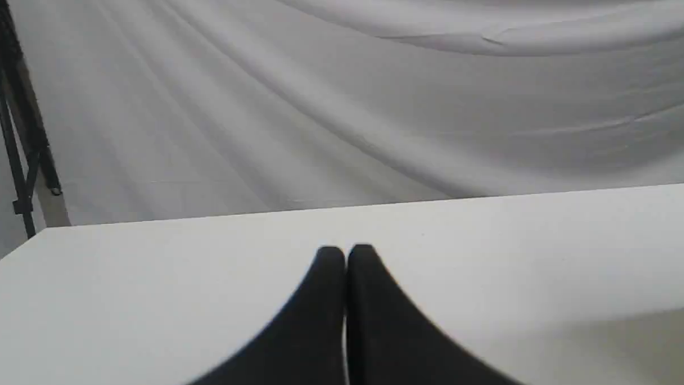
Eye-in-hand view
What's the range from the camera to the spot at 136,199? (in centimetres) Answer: 124.0 centimetres from the camera.
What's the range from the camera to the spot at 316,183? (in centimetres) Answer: 126.4 centimetres from the camera.
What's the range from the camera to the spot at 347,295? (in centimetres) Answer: 9.6 centimetres from the camera.
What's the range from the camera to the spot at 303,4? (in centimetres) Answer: 108.2 centimetres from the camera.
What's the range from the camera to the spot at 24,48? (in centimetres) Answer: 111.2 centimetres from the camera.
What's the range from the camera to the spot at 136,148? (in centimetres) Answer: 120.0 centimetres from the camera.
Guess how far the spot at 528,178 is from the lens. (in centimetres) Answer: 122.7 centimetres.
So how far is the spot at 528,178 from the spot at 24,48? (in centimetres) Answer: Approximately 119.0 centimetres.
